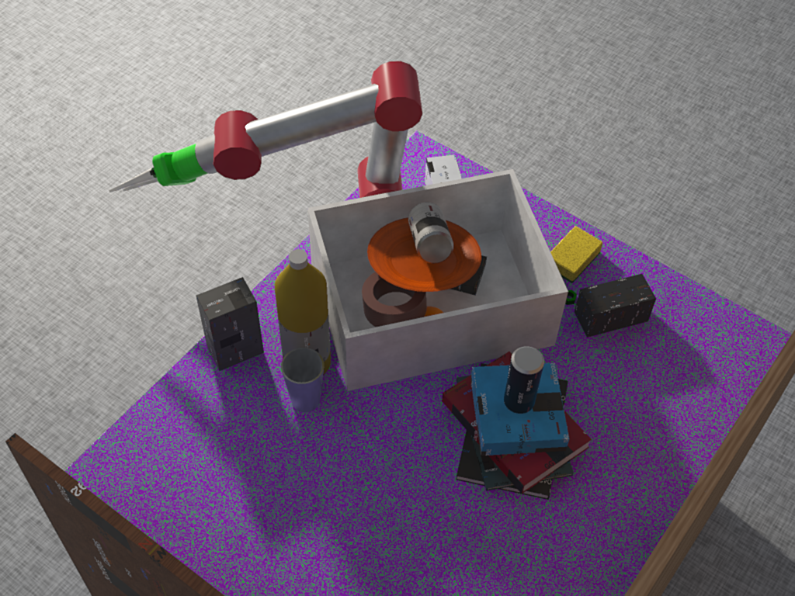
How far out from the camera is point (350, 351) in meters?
1.874

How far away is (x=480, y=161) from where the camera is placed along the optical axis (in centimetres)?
326.5

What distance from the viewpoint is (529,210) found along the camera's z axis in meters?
2.014

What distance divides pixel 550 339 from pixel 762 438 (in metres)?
0.983

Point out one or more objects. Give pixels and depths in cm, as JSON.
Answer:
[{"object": "cup", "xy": [303, 371], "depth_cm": 193.7}]

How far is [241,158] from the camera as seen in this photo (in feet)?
6.262

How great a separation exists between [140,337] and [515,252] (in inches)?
46.49

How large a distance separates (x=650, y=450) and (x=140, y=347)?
1463 millimetres

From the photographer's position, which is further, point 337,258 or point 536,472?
point 337,258

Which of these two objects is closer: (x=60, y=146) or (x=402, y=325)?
(x=402, y=325)

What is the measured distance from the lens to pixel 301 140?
192.5 centimetres

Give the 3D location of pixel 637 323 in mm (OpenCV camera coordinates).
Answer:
(457, 48, 2071)

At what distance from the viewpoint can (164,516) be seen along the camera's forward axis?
5.983 feet

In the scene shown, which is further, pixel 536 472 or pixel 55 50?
pixel 55 50

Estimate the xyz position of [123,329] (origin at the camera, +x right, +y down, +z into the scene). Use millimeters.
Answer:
(-726, 83, 2881)

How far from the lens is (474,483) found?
187.0 centimetres

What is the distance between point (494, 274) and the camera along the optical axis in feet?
7.007

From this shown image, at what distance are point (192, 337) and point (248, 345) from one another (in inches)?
36.74
